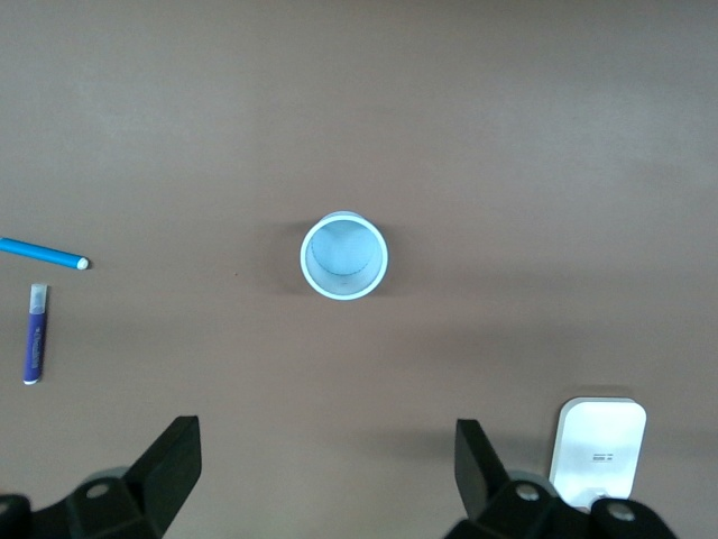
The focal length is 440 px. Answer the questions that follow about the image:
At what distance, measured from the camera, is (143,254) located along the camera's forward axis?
53.5 cm

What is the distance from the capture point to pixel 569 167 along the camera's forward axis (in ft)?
1.775

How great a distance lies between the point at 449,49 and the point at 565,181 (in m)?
0.216

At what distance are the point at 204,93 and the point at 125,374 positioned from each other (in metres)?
0.371

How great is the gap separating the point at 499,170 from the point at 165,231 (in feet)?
1.374

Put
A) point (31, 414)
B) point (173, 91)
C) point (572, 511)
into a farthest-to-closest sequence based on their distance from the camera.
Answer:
point (31, 414), point (173, 91), point (572, 511)

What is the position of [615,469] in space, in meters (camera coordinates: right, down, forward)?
(0.364, 0.285, 0.617)

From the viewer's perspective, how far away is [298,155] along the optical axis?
52.0cm

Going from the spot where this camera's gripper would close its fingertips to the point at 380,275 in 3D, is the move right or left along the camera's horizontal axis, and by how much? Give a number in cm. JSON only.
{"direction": "right", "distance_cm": 3.1}

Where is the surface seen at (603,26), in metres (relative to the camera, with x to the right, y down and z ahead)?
(0.285, -0.289, 0.508)

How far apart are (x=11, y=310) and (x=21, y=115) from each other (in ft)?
0.783

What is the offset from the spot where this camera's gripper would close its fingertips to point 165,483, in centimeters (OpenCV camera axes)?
(-4.5, 0.1, -4.1)

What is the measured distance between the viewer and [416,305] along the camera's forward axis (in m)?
0.568

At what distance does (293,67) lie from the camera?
1.638 ft

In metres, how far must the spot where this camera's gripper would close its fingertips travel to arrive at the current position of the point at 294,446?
0.481

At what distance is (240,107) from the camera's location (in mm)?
505

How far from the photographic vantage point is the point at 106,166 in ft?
1.676

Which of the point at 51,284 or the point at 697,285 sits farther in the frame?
the point at 697,285

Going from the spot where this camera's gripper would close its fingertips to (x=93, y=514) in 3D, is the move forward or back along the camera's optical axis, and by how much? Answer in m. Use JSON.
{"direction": "back", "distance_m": 0.066}

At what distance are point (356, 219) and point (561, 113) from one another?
298mm

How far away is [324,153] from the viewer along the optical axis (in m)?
0.521

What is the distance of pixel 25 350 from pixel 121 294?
0.149 metres

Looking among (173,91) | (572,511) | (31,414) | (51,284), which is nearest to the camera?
(572,511)

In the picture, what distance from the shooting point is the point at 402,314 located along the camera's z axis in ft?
1.867

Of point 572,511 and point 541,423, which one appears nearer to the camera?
point 572,511

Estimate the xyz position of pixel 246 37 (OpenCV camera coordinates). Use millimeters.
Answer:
(-131, -265, 490)

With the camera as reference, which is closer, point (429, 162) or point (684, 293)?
point (429, 162)
